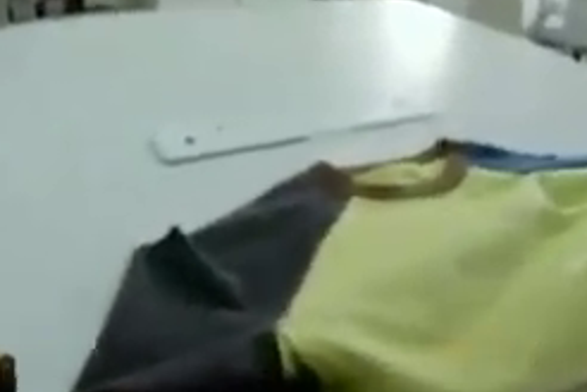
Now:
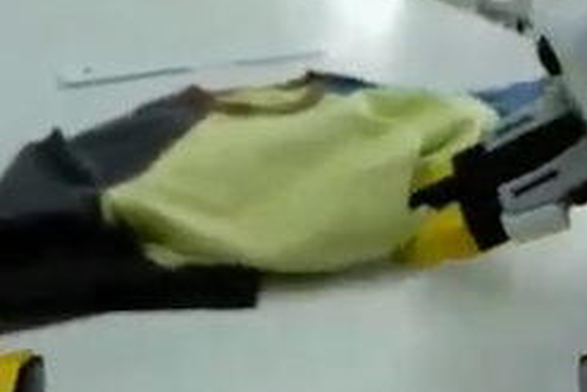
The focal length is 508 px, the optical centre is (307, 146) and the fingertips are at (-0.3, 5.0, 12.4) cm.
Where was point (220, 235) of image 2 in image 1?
[432, 381]
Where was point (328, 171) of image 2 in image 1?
[531, 279]
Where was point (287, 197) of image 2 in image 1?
[497, 316]
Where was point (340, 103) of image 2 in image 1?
[511, 190]
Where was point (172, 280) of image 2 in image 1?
out of view
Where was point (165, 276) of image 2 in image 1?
out of view
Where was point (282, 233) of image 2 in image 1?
[501, 363]
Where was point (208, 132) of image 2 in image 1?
[358, 225]
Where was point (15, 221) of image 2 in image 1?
[171, 388]
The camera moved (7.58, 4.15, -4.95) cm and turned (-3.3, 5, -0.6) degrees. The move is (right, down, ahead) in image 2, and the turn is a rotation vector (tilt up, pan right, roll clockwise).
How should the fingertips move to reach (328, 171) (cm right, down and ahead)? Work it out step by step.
Match in image 1: (531, 279)
Lens distortion: too large to triangulate
Estimated depth ~ 27.8 cm
Right of the camera = (x - centre x) * depth / focal length = (328 - 307) * 27.8 / 508 = 1.1 cm
Down from the camera = (y - centre y) * depth / focal length = (171 - 146) * 27.8 / 508 = 1.4 cm
Offset = (right, down, depth) - fingertips = (1.1, 1.4, 27.8) - (-0.3, 5.0, 12.4) = (1.4, -3.6, 15.4) cm
Would the fingertips close on that exact spot? no
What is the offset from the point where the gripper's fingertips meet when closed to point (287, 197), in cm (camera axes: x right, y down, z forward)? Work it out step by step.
Match in image 1: (497, 316)
Lens distortion: too large to triangulate
Estimated depth ~ 26.9 cm
Right of the camera = (x - centre x) * depth / focal length = (287 - 307) * 26.9 / 508 = -1.1 cm
Down from the camera = (y - centre y) * depth / focal length = (197 - 146) * 26.9 / 508 = 2.7 cm
Offset = (right, down, depth) - fingertips = (-1.1, 2.7, 26.9) - (-0.3, 5.0, 12.4) = (-0.8, -2.3, 14.5) cm
Would the fingertips close on that exact spot? no
